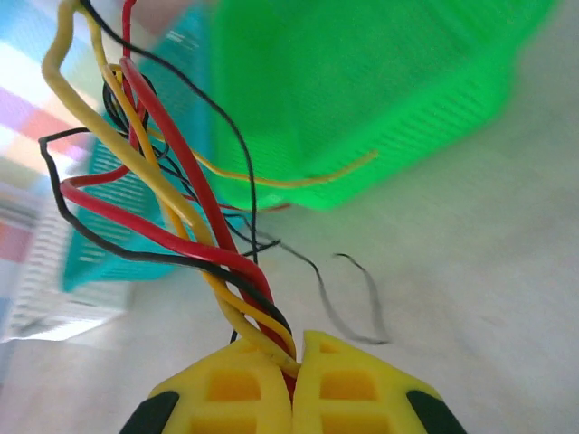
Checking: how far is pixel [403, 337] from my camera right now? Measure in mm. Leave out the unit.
251

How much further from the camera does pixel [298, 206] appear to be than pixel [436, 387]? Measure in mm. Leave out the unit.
138

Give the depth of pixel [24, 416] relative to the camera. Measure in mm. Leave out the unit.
560

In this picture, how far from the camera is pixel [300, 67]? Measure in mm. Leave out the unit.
451

